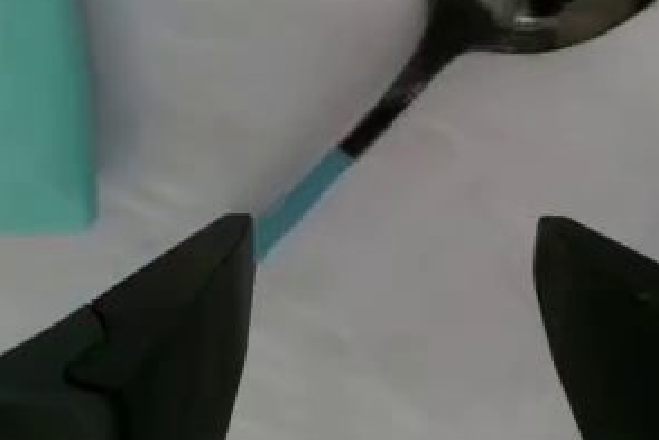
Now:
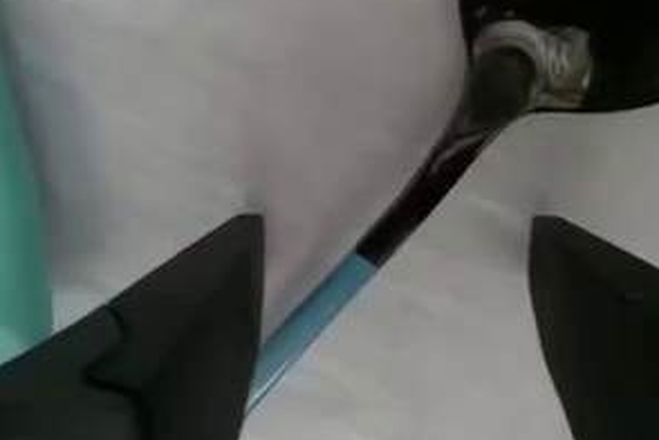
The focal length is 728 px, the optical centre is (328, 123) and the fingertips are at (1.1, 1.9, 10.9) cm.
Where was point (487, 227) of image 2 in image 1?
[435, 139]
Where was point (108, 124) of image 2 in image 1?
[144, 31]
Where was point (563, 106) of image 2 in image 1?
[497, 45]
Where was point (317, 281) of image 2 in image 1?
[305, 171]
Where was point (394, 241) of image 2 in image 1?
[368, 141]
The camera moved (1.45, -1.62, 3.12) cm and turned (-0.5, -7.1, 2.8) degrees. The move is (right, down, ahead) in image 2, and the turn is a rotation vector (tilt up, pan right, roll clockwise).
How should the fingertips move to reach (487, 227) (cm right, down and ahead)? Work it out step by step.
Match in image 1: (435, 139)
Lens distortion: small
With the camera's turn undone = (435, 139) rotated by (0.5, 7.1, -2.8) degrees = (530, 125)
Disparity in y = 125 − 227 = -102 px
Pixels from centre = 125 − 123 = 2 px
Depth = (focal length × move down − pixels from centre × move ahead) / disparity = (728 × (-1.62) − 2 × 3.12) / (-102) = (-1179.36 − 6.24) / (-102) = -1185.6 / (-102) = 11.6 cm
Right of the camera = (x − centre x) × depth / focal length = (487 − 328) × 11.6 / 728 = 2.5 cm
Down from the camera = (y − centre y) × depth / focal length = (227 − 123) × 11.6 / 728 = 1.7 cm
Offset = (right, down, depth) − fingertips = (2.5, 1.7, 11.6) − (1.1, 1.9, 10.9) = (1.4, -0.2, 0.7) cm
Between the fingers? maybe
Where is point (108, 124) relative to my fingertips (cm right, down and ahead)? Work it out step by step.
Match in image 1: (144, 31)
Lens distortion: small
With the camera's turn undone = (144, 31) rotated by (0.5, 7.1, -2.8) degrees = (233, 33)
Disparity in x = 233 − 108 = 125 px
Pixels from centre = 233 − 328 = -95 px
Depth = (focal length × move right − pixels from centre × move ahead) / disparity = (728 × 1.45 − (-95) × 3.12) / 125 = (1055.6 − (-296.4)) / 125 = 1352 / 125 = 10.8 cm
Right of the camera = (x − centre x) × depth / focal length = (108 − 328) × 10.8 / 728 = -3.3 cm
Down from the camera = (y − centre y) × depth / focal length = (124 − 123) × 10.8 / 728 = 0.0 cm
Offset = (right, down, depth) − fingertips = (-3.3, 0.0, 10.8) − (1.1, 1.9, 10.9) = (-4.4, -1.9, -0.1) cm
Between the fingers? maybe
